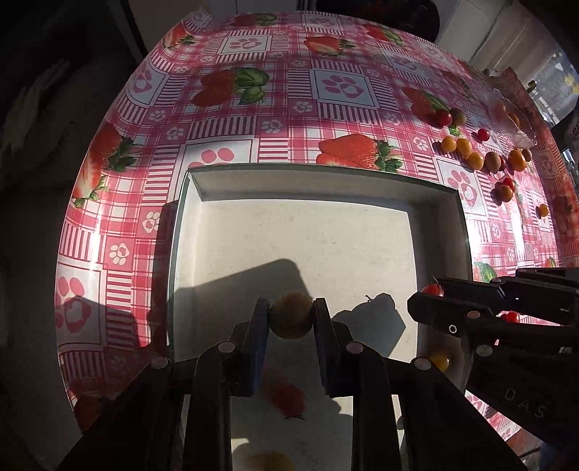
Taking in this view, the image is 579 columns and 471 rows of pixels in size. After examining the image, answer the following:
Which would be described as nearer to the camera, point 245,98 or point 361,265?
point 361,265

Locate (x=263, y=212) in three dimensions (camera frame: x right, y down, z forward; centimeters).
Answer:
(-2.1, -2.6, 16.7)

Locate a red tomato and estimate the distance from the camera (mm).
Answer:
(286,395), 124 mm

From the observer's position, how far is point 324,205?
17.0 centimetres

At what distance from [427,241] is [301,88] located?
20.4 cm

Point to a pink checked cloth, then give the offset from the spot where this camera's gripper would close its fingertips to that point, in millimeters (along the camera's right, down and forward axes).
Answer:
(340, 83), offset (59, -228, 78)

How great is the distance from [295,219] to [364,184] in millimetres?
59

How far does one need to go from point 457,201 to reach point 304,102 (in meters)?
0.175

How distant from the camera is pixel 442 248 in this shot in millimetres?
164

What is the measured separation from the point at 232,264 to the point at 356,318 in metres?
0.098

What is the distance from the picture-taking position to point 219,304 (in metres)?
0.150

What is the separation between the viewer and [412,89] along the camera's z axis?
0.722 ft

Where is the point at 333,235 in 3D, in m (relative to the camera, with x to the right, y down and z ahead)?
(0.032, -0.009, 0.165)

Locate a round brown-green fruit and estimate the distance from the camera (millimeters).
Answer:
(291, 314), 108 millimeters

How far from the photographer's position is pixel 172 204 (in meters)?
0.166

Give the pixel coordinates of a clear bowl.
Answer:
[514,116]

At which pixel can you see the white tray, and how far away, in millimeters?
(318, 170), 145 millimeters

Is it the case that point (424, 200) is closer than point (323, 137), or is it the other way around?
point (424, 200)

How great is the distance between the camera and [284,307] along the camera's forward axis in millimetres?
110

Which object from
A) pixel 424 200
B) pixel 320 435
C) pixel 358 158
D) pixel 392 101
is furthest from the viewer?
pixel 392 101

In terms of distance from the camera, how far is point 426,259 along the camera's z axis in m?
0.164

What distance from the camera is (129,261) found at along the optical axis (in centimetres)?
15.0
